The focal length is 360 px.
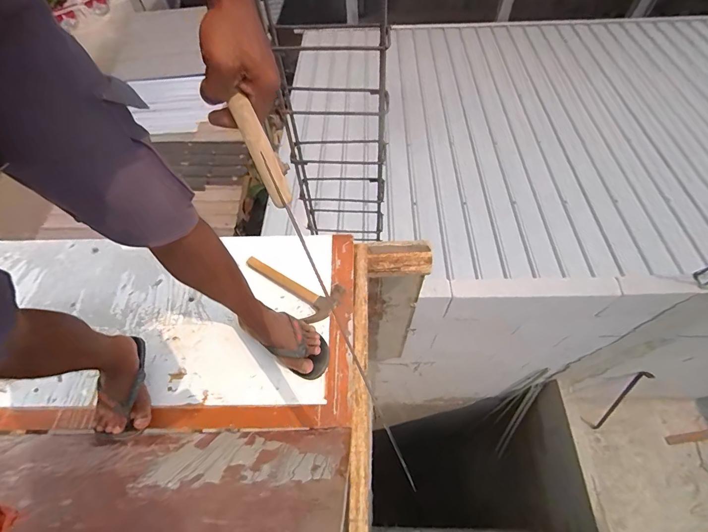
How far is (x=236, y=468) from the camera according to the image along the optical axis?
0.569 metres

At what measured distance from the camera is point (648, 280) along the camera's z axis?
1.270 m

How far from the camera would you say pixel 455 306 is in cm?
136.0

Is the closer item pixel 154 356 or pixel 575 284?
pixel 154 356

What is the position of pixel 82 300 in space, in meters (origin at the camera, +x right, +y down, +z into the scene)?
(-0.653, 0.084, 0.877)

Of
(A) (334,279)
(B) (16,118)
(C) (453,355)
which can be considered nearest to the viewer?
(B) (16,118)

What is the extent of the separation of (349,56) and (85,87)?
1.981 feet

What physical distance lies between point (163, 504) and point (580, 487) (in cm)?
235.1

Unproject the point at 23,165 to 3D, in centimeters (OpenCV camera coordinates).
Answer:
(-34.7, -10.6, 38.4)

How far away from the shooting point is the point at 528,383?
2429 millimetres

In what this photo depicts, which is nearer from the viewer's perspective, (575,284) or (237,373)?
(237,373)

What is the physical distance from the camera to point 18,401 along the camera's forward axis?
77.8 centimetres

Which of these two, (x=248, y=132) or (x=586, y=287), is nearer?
(x=248, y=132)

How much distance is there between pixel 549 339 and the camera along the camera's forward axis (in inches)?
67.57

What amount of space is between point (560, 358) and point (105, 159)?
2055 mm

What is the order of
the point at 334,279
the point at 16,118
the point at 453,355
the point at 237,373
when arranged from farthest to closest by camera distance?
1. the point at 453,355
2. the point at 334,279
3. the point at 237,373
4. the point at 16,118

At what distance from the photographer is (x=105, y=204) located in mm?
433

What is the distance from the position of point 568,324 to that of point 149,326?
153.0 cm

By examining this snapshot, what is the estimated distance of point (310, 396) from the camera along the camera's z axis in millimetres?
763

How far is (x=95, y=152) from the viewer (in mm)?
406

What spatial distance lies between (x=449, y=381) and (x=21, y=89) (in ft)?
7.830

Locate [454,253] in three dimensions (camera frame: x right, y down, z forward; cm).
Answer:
(34.9, -4.4, 126.2)

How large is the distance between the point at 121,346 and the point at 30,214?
58.8 centimetres
